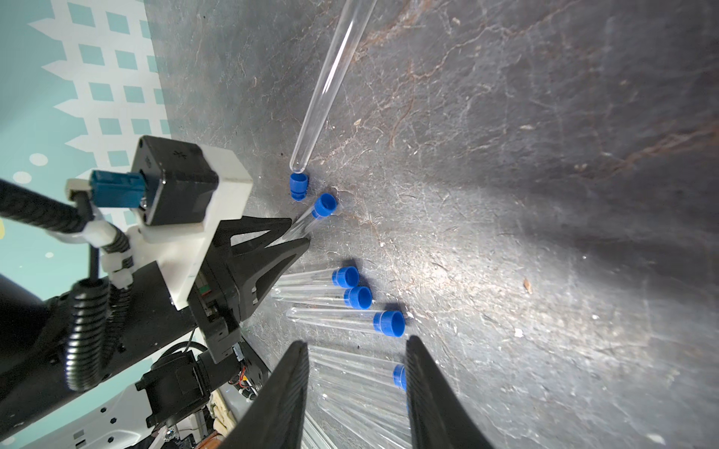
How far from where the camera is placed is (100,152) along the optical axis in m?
0.51

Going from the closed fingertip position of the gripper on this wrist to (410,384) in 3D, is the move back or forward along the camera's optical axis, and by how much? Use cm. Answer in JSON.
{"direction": "back", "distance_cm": 2.0}

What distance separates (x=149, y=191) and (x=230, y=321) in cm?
10.7

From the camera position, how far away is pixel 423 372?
72 millimetres

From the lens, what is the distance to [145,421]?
0.34m

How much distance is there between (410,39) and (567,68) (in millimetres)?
72

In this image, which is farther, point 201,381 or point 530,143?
point 201,381

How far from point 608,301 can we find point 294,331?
286 millimetres

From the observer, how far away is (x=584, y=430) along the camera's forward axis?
0.12 m

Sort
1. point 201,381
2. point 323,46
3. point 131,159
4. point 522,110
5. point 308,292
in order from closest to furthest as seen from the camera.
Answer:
point 522,110 < point 323,46 < point 308,292 < point 201,381 < point 131,159

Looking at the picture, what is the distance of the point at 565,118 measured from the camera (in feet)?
0.32

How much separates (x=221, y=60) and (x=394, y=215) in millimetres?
273

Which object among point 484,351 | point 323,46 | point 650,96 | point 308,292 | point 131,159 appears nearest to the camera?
point 650,96

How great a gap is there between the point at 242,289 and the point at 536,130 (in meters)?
0.19

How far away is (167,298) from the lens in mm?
169

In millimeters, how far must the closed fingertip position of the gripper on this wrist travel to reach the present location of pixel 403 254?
82

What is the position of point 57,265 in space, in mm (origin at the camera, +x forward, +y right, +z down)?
(494, -584, 88)

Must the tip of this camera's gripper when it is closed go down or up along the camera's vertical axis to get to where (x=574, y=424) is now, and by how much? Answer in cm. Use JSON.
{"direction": "down", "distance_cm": 4.0}

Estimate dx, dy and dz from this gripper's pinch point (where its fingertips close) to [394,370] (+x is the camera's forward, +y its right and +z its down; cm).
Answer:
(8.9, 2.9, 5.4)

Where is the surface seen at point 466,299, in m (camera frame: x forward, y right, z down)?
(0.141, 0.063, 0.043)

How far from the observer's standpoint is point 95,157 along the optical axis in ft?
1.66

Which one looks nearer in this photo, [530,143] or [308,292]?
[530,143]

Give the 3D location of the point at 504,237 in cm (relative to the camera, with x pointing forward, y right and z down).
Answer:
(12.1, 7.3, 0.9)

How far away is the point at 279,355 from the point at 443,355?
27.4 cm

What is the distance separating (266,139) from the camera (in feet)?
0.84

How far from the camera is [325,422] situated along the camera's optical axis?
298 mm

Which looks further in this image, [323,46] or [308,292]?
[308,292]
